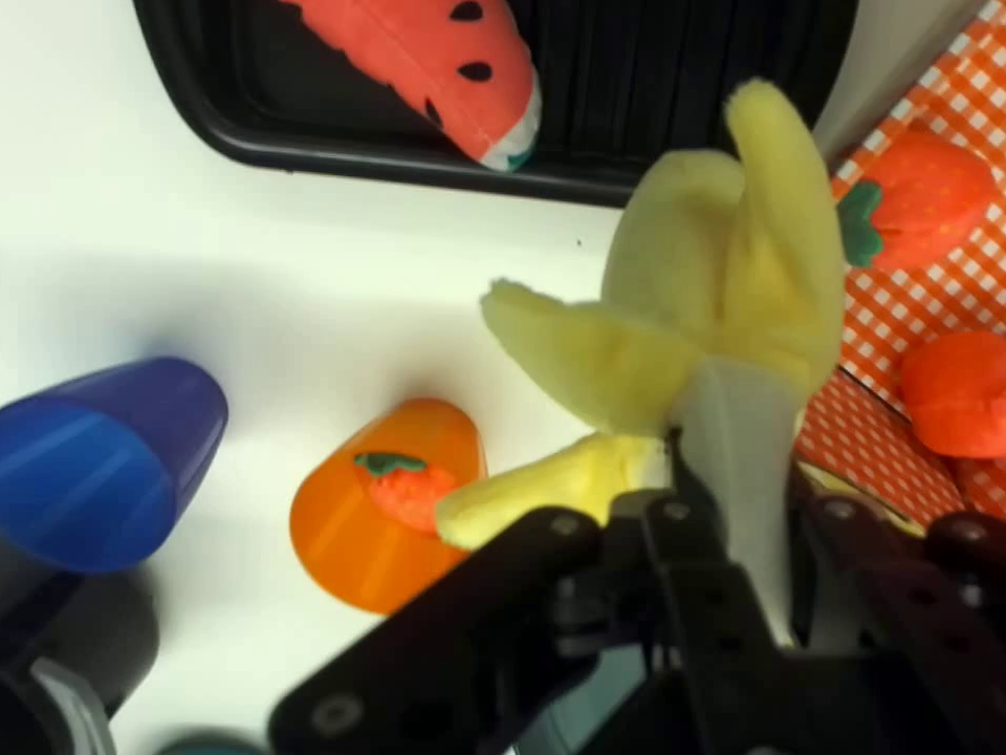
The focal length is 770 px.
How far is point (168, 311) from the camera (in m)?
0.350
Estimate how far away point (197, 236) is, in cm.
33.6
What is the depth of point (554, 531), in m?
0.119
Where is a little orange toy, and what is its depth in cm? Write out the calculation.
Position in the image: (974, 394)
Endpoints: (967, 332), (980, 457)
Size in pixels = √((980 - 967)² + (457 - 332)²) = 126 px
True size ≈ 4.9 cm
Depth = focal length · true size / size in pixels = 770 · 4.9 / 126 = 29.9 cm
